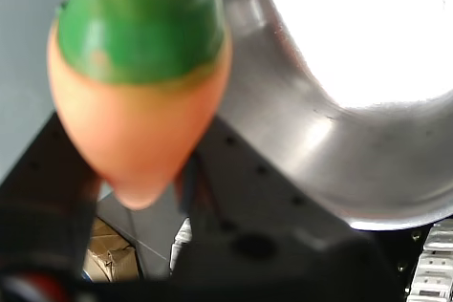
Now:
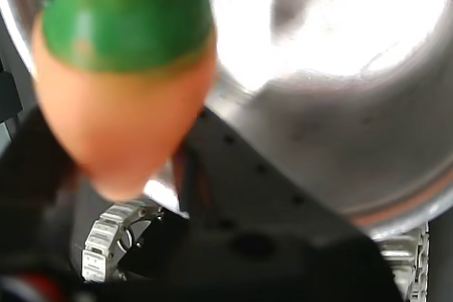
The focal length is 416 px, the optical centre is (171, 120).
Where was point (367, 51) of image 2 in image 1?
[430, 76]
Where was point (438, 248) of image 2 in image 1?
out of view
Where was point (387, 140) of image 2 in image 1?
[443, 148]
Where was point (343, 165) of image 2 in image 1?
[409, 167]
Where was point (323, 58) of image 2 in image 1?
[396, 81]
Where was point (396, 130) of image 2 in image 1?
[450, 140]
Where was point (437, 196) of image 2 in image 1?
out of view
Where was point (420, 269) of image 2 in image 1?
out of view
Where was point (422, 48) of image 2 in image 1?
out of view
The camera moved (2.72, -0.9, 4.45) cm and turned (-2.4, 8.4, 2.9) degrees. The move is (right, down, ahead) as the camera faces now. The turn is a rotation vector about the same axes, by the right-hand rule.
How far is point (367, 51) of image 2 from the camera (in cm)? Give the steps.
In image 1: (430, 76)
Lens distortion: too large to triangulate
Estimated depth ≈ 19.2 cm
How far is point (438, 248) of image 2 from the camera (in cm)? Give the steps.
In image 1: out of view, so can't triangulate
Estimated depth ≈ 23.8 cm
